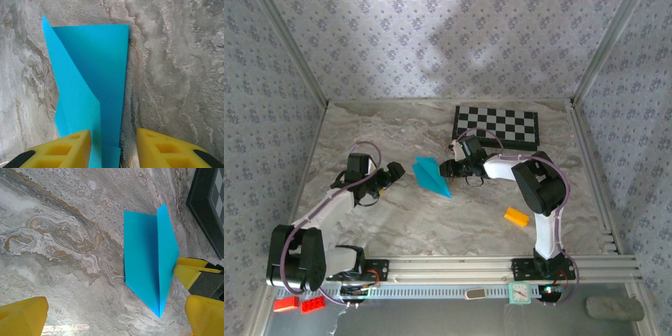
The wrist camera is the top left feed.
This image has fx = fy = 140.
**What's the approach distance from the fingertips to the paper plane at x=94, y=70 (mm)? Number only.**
52

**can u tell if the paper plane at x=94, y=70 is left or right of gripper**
left

